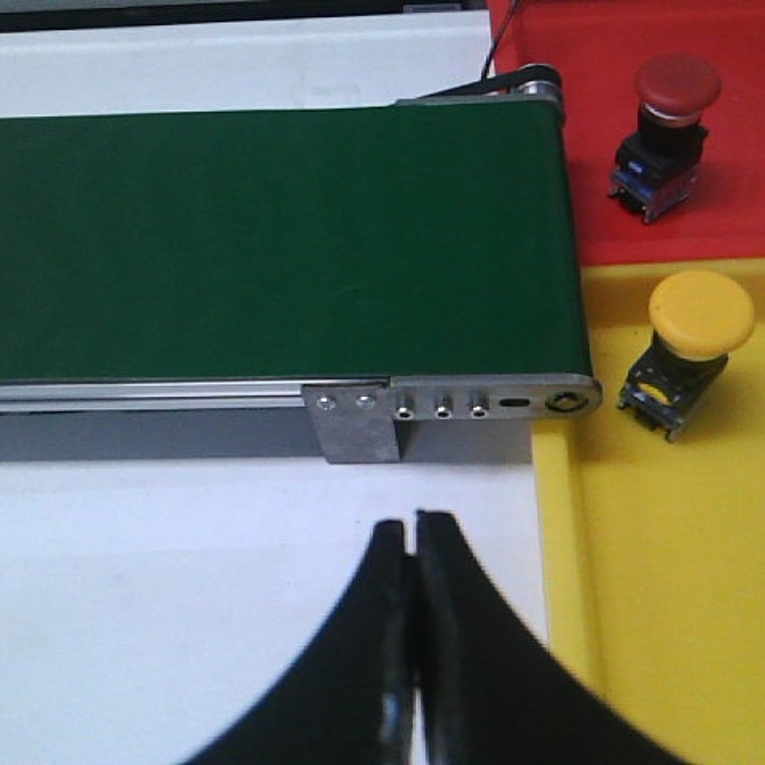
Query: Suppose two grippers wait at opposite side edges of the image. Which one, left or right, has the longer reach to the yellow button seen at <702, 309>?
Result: left
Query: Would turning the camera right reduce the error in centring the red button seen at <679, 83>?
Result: yes
